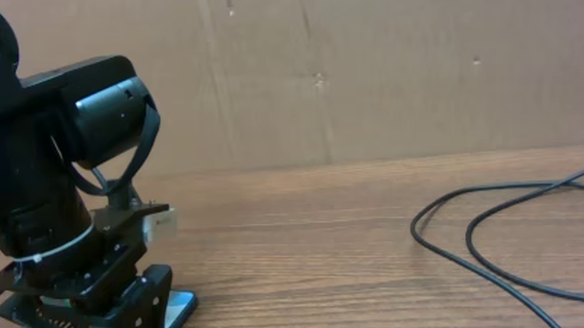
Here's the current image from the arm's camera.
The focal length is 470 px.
Input: Please tell me the depth of point (x=493, y=87) as seen from the camera. [inches]
Output: 22.1 inches
Input: From this vantage point, how far off is point (x=366, y=96)? [inches]
Output: 23.9 inches
Input: Could you check which is nearer to the camera, point (x=41, y=12) or point (x=457, y=87)?
Output: point (x=457, y=87)
Input: If I drew a straight line from point (x=216, y=315) to point (x=41, y=12), how long would it be? [inches]
Output: 21.7 inches
Input: How much farther than point (x=216, y=315) is point (x=324, y=96) from the camera? [inches]
Output: 8.8 inches
Input: 50 inches — is point (x=311, y=148) closer than that to the camera? Yes or no?
Output: yes
